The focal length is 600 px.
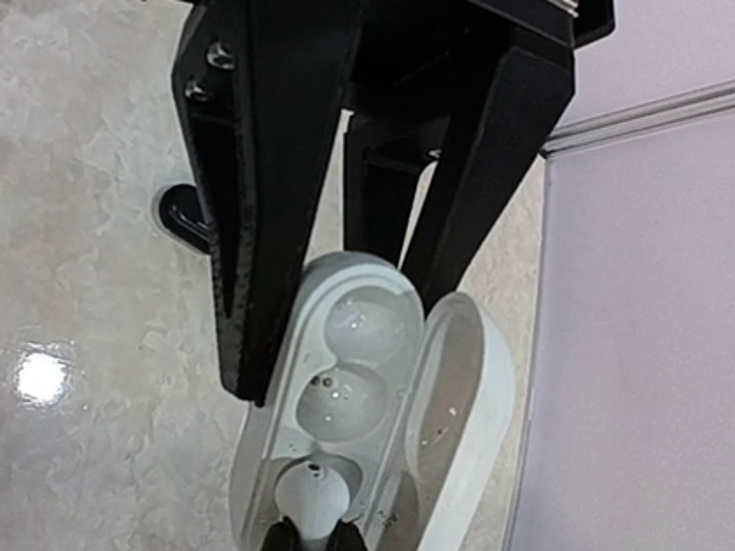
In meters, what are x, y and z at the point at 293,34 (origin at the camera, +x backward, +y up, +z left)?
(-0.087, 0.037, 0.011)

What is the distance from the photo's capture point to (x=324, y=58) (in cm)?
9.0

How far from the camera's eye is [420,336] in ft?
0.340

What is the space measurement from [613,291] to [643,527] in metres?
0.302

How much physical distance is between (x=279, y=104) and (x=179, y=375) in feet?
1.214

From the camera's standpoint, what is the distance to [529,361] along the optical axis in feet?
2.494

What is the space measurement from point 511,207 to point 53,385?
0.591 metres

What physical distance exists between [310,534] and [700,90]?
818 mm

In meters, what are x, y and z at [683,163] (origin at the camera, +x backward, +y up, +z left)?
(-0.715, 0.142, -0.425)

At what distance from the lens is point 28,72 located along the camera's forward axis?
35.7cm

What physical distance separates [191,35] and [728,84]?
78.5cm

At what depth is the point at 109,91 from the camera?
40.1cm

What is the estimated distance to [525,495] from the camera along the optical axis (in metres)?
0.732

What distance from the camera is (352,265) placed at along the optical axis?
97 millimetres

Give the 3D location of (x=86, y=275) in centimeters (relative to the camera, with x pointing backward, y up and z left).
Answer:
(-38.0, -0.2, 19.3)

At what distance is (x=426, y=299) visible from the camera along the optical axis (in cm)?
11.1

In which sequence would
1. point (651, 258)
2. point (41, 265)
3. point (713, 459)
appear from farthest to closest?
point (651, 258), point (713, 459), point (41, 265)

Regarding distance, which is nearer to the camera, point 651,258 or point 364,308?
point 364,308

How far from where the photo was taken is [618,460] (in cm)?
66.2

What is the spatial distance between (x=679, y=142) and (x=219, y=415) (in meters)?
0.674

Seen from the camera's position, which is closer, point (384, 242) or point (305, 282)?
point (305, 282)

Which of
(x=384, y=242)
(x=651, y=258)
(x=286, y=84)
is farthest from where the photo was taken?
(x=651, y=258)

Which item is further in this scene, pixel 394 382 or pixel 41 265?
pixel 41 265
